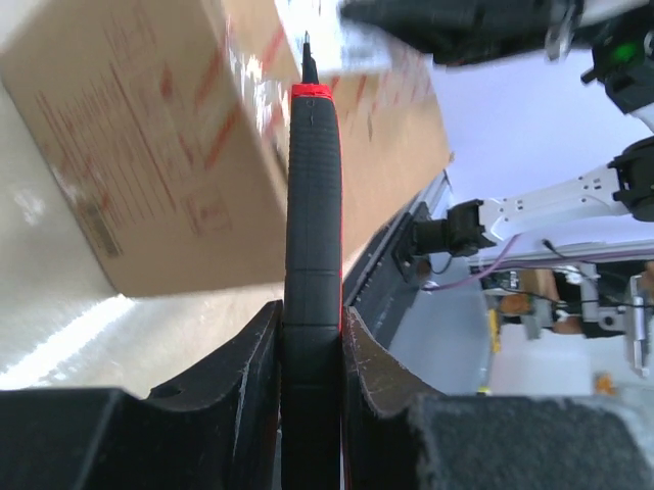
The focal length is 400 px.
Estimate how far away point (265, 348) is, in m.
0.100
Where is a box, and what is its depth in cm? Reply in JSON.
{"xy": [134, 153], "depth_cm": 22.3}
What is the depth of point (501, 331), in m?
1.241
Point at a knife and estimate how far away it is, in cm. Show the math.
Pixel: (312, 204)
Opposite edges: (285, 266), (341, 266)
Size in pixels = 341 − 285 = 56 px
True size ≈ 1.7 cm
Depth = focal length × true size ÷ size in pixels = 400 × 1.7 ÷ 56 = 12.1 cm
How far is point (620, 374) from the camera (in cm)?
274.8
